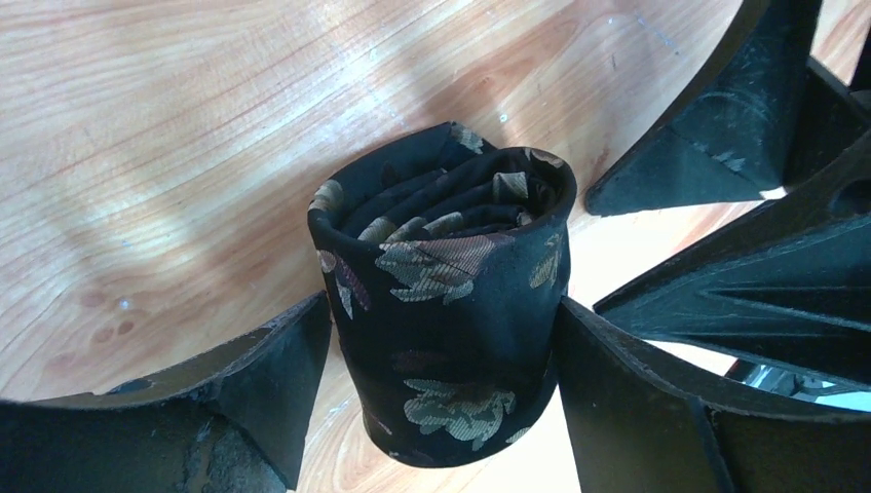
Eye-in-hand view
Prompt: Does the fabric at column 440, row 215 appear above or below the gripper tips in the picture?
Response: above

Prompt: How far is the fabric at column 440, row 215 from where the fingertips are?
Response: 3.3 cm

